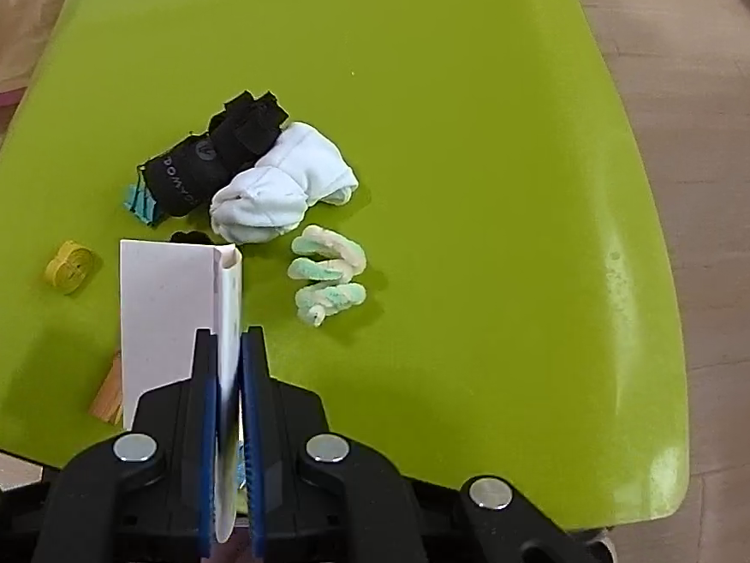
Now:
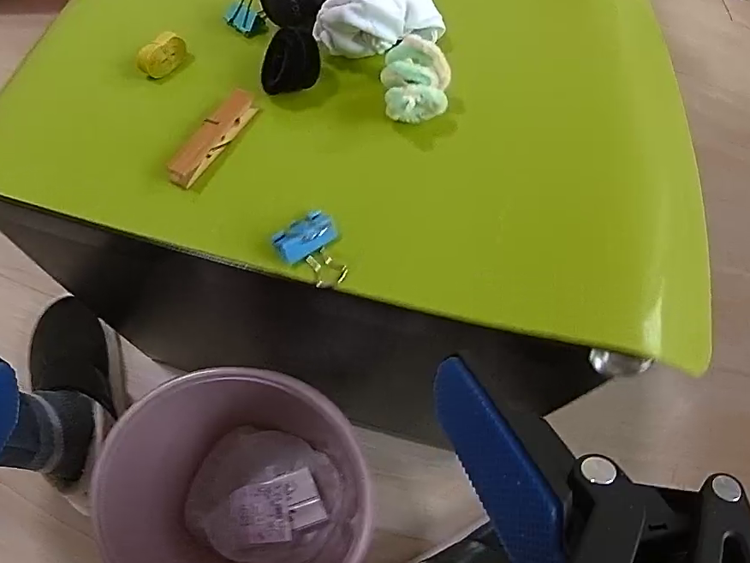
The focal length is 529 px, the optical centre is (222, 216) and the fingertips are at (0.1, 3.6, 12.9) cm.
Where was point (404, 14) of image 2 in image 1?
[305, 187]
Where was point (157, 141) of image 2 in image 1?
[81, 370]
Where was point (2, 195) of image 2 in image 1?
out of view
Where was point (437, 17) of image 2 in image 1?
[346, 173]
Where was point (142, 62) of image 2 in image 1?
[50, 281]
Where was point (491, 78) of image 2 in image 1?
[417, 230]
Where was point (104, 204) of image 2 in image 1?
[45, 442]
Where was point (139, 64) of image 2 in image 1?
[48, 282]
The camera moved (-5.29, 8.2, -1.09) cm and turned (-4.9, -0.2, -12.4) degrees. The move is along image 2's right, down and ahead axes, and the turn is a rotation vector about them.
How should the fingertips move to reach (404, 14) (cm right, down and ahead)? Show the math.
In image 1: (305, 187)
Lens distortion: too large to triangulate
Depth by eye ≈ 25.5 cm
Right of the camera ≈ 9.7 cm
Down from the camera ≈ -10.7 cm
From the fingertips = (right, down, depth) - fingertips = (9.7, -10.7, 25.5) - (0.1, 3.6, 12.9) = (9.6, -14.3, 12.6) cm
Is that point where the fingertips would close? no
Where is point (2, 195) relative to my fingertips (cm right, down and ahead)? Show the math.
In image 1: out of view, so can't triangulate
Depth by eye ≈ 29.3 cm
Right of the camera ≈ -12.9 cm
Down from the camera ≈ -1.2 cm
From the fingertips = (right, down, depth) - fingertips = (-12.9, -1.2, 29.3) - (0.1, 3.6, 12.9) = (-13.0, -4.8, 16.4) cm
Is that point where the fingertips would close? no
